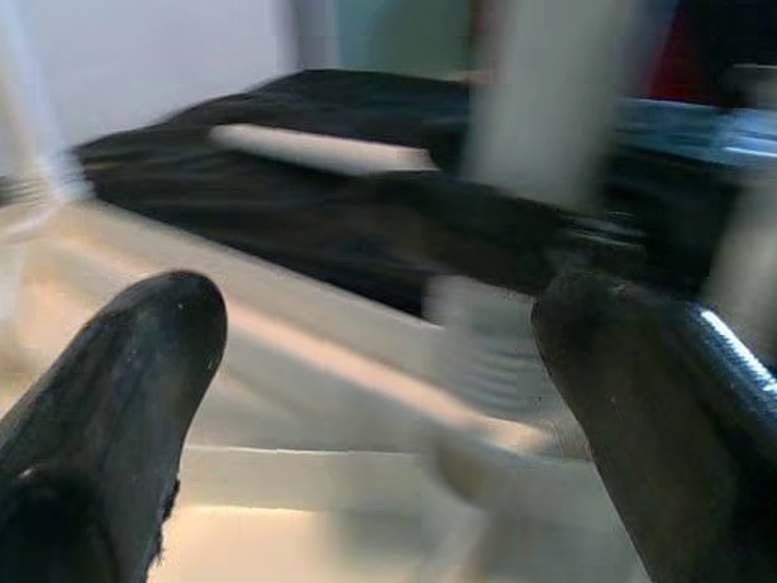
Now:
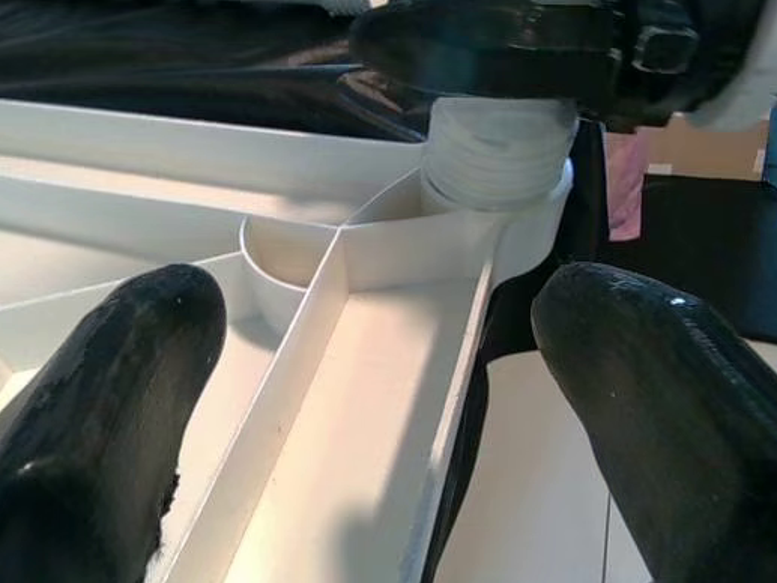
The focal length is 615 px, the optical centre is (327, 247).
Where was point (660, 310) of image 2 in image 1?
on the gripper
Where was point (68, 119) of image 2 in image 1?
[282, 281]
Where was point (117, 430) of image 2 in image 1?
on the gripper
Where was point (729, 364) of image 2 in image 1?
on the gripper
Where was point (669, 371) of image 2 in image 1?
on the gripper
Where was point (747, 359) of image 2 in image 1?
on the gripper
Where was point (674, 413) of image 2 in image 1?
on the gripper
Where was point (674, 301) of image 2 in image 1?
on the gripper
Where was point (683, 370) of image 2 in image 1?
on the gripper
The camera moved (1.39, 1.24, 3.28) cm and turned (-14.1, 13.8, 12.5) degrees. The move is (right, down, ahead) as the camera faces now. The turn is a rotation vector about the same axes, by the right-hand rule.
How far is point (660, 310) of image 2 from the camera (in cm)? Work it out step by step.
Match in image 1: it moves with the camera, so can't triangulate
Estimated depth ≈ 7.5 cm
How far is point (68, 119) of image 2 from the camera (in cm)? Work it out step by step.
Match in image 1: (282, 281)
Lens distortion: small
Corrected for the turn = (282, 281) rotated by (14.1, -13.8, -12.5) degrees = (118, 153)
Disparity in x = 118 - 68 = 50 px
Pixels from centre = 118 - 327 = -209 px
Depth = (focal length · move right - pixels from centre · move ahead) / disparity = (615 · 1.39 - (-209) · 3.28) / 50 = (854.85 - (-685.52)) / 50 = 1540.37 / 50 = 30.8 cm
